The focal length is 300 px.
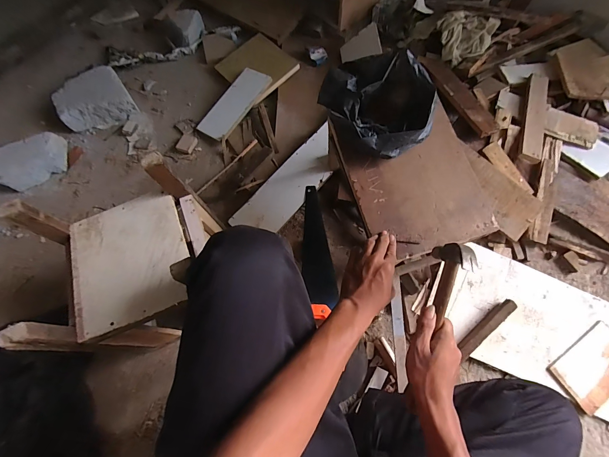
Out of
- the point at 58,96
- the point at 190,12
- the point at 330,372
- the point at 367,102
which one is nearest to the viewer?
the point at 330,372

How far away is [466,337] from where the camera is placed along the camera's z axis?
68.4 centimetres

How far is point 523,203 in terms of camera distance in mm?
765

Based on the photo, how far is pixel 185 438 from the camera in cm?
29.3

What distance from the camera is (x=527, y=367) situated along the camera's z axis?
684 mm

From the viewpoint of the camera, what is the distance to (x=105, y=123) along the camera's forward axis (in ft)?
3.139

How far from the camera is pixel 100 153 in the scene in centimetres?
91.1

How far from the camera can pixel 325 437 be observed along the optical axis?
0.388 m

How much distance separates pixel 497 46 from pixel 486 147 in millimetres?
433

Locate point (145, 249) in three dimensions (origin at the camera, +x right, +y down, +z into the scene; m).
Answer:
(-0.271, 0.036, 0.518)

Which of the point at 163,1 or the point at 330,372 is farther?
the point at 163,1

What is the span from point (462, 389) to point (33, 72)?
157.8 cm

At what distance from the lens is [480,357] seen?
2.268 ft

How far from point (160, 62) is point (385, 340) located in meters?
1.152

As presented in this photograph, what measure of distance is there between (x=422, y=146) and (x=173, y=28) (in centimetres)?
98.9

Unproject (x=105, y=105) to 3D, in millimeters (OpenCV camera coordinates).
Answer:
(-604, -372, 928)

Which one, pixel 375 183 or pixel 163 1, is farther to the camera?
pixel 163 1

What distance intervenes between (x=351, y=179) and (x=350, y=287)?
215 mm

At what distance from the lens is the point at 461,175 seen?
1.838 ft

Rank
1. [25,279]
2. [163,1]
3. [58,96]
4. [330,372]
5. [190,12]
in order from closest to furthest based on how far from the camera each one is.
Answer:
[330,372]
[25,279]
[58,96]
[190,12]
[163,1]

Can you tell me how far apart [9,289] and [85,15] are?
110.3 centimetres

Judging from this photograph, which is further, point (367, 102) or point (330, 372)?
point (367, 102)

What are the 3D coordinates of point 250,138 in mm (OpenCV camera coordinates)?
(-160, -269, 910)
